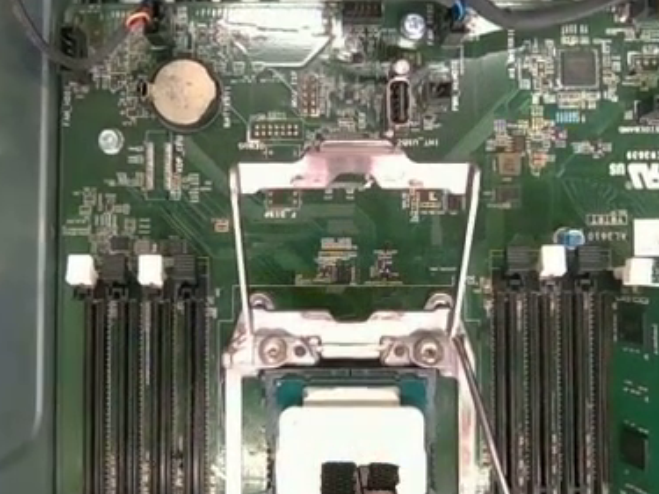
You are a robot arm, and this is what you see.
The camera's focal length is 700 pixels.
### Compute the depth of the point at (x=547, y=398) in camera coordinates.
21.2 centimeters

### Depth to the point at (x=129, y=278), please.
20.1 centimeters

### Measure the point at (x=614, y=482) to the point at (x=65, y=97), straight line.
20.3 centimeters

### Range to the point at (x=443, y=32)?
21.4 centimeters

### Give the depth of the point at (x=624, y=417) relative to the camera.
20.1 centimeters

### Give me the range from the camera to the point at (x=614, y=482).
20.7 centimeters

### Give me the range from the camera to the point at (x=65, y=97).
21.6 centimeters

